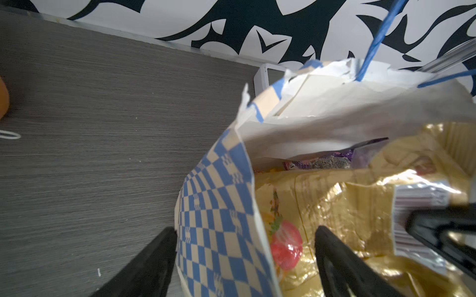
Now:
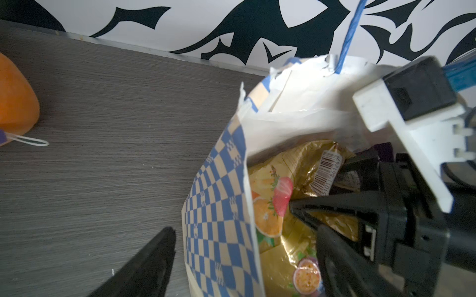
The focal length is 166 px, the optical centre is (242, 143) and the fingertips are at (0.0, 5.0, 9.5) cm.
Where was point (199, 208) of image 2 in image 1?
[192, 211]
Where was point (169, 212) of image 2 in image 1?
[158, 208]
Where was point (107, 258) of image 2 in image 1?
[92, 257]
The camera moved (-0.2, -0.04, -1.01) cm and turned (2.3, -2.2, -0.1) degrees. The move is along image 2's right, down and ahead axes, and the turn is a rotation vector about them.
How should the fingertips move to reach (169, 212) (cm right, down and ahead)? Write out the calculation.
Match in image 1: (158, 208)
Lens distortion: small
Without the rotation = (158, 208) rotated by (-2.3, 2.2, 0.1) degrees = (164, 214)
Disparity in x = 164 − 169 = -5 px, too small to triangulate
Depth ≈ 27.8 cm
Right of the camera ≈ -12.3 cm
Down from the camera ≈ 11.0 cm
Offset = (right, down, depth) − fingertips = (-12.3, 11.0, 27.8) − (0.0, 5.0, 9.5) = (-12.3, 6.0, 18.3) cm
Between the fingers? no
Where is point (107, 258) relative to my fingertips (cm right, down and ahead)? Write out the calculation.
Match in image 1: (92, 257)
Lens distortion: small
Without the rotation = (92, 257) rotated by (-2.3, 2.2, 0.1) degrees = (99, 263)
Disparity in x = 99 − 107 = -8 px, too small to triangulate
Depth ≈ 23.6 cm
Right of the camera ≈ -19.2 cm
Down from the camera ≈ 15.3 cm
Offset = (right, down, depth) − fingertips = (-19.2, 15.3, 23.6) − (0.0, 5.0, 9.5) = (-19.2, 10.3, 14.1) cm
Between the fingers? no
